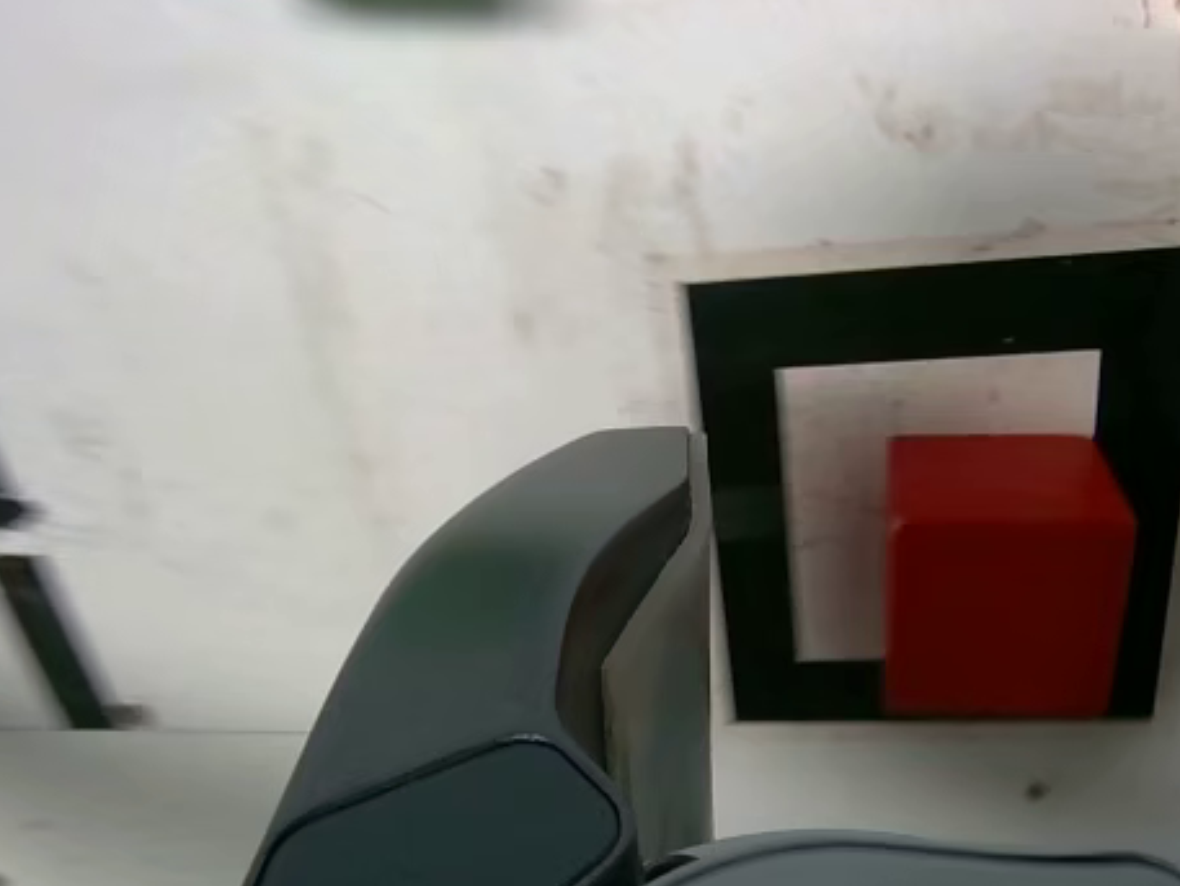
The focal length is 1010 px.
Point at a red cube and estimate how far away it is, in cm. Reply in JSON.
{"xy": [1016, 528], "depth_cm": 16.9}
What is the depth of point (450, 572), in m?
0.093
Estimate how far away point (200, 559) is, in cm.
24.4
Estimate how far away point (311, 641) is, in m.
0.252
